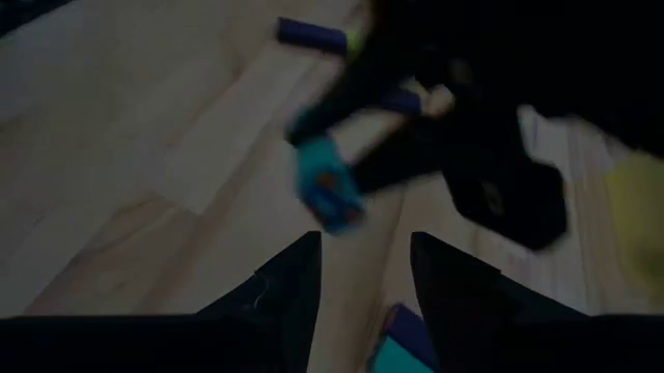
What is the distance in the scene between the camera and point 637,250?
35.6 cm

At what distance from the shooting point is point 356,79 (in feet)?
0.40

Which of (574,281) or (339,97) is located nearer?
(339,97)

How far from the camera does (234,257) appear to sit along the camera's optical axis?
229 mm

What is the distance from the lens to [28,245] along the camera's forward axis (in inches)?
7.56

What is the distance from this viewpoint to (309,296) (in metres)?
0.08

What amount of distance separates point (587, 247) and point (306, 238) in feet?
1.28

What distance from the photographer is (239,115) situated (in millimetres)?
289

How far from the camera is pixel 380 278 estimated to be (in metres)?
0.26

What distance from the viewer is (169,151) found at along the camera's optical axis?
25.0cm

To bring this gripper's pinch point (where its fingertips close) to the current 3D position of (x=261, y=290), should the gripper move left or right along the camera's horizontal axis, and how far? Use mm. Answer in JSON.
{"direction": "left", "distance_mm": 25}

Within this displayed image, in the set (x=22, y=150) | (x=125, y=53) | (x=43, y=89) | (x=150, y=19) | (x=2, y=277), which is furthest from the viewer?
(x=150, y=19)

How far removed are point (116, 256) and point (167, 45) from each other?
0.20 m

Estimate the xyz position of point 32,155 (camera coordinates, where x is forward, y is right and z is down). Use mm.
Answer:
(216, -196, -21)

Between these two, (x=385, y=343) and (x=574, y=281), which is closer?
(x=385, y=343)

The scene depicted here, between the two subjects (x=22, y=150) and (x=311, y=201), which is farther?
(x=22, y=150)

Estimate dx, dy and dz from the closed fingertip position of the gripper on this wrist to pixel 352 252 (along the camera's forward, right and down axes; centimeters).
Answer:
(15.2, 0.3, 3.1)

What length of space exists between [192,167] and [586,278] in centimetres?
38.7

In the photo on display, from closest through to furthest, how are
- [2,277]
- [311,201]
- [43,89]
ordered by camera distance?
[311,201]
[2,277]
[43,89]

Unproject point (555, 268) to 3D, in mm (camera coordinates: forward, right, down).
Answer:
(330, 218, 80)

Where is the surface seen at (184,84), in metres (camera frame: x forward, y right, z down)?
(0.285, -0.128, -0.088)

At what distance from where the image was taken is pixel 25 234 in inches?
7.63

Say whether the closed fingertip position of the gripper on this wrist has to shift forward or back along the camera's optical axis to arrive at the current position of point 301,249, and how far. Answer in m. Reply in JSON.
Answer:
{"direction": "back", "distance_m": 0.020}

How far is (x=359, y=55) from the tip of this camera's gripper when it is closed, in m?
0.08

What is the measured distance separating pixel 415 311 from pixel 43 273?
0.787 feet

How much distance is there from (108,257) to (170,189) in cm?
5.8

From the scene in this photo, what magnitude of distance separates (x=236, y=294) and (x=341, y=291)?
188 millimetres
